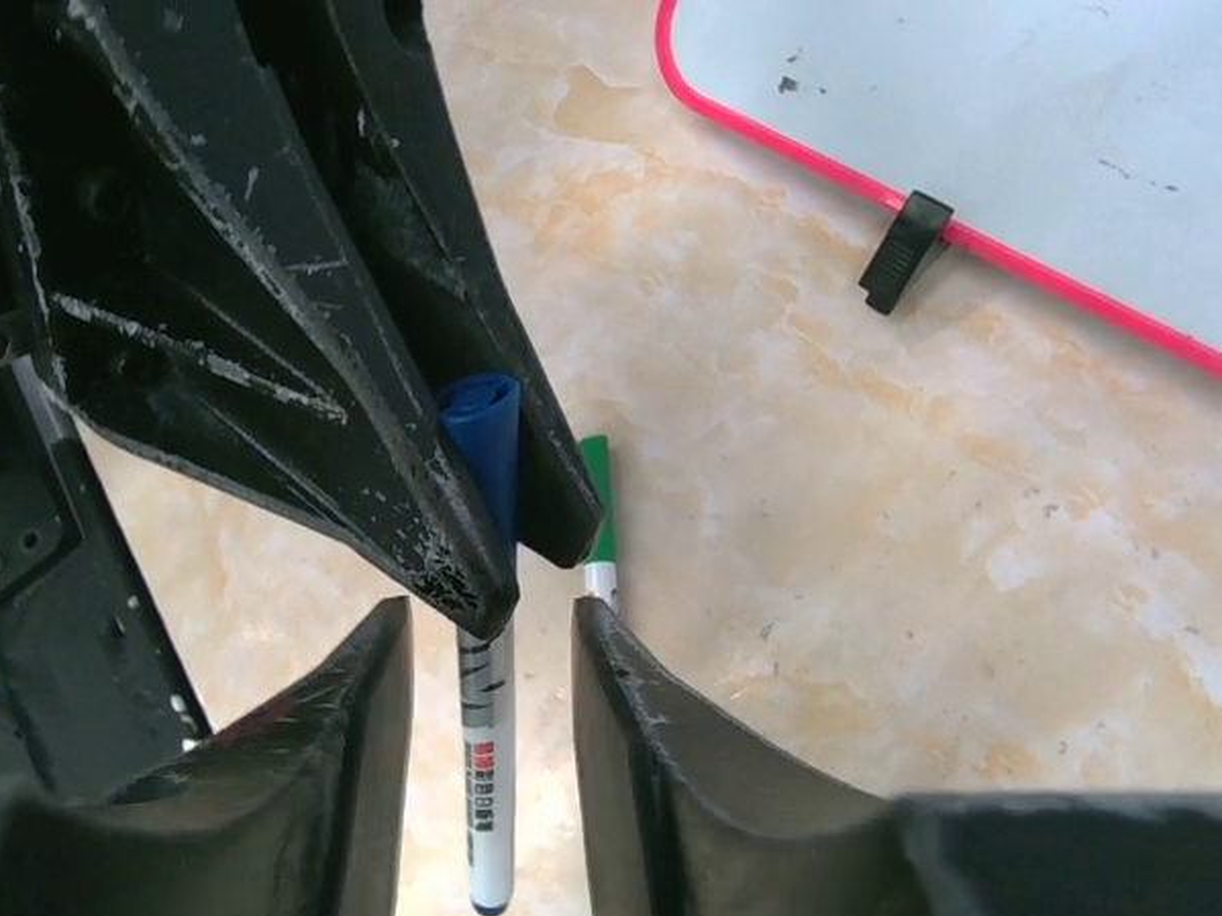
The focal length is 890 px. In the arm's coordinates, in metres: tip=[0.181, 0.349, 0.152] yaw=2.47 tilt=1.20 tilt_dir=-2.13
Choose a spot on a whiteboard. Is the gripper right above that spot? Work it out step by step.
Whiteboard: at (1139, 137)
Spot straight below the gripper: (495, 617)
Error right in the image ≈ 0.147 m
Error up in the image ≈ 0.128 m
Image right, in the arm's axes = (cos(yaw), sin(yaw)) = (cos(2.47), sin(2.47)) = (-0.783, 0.622)
Image up, in the arm's axes = (-sin(yaw), cos(yaw)) = (-0.622, -0.783)
Move = error right × image right + error up × image up = 0.147 × (-0.783, 0.622) + 0.128 × (-0.622, -0.783) = (-0.195, -0.009) m
Target = tip + move = (0.181, 0.349) + (-0.195, -0.009) = (-0.014, 0.340) m
Length of the move = √((-0.195)² + (-0.009)²) = 0.195 m
Lined up (within 0.02 m)? 0.195 ≥ 0.02, so no
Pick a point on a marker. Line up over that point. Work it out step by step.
Marker: at (478, 402)
Spot straight below the gripper: (495, 617)
Error right in the image ≈ 0.009 m
Error up in the image ≈ 0.022 m
Image right, in the arm's axes = (cos(yaw), sin(yaw)) = (cos(2.47), sin(2.47)) = (-0.783, 0.622)
Image up, in the arm's axes = (-sin(yaw), cos(yaw)) = (-0.622, -0.783)
Move = error right × image right + error up × image up = 0.009 × (-0.783, 0.622) + 0.022 × (-0.622, -0.783) = (-0.021, -0.012) m
Target = tip + move = (0.181, 0.349) + (-0.021, -0.012) = (0.160, 0.337) m
Length of the move = √((-0.021)² + (-0.012)²) = 0.024 m
Lined up already (within 0.02 m)? 0.024 ≥ 0.02, so no
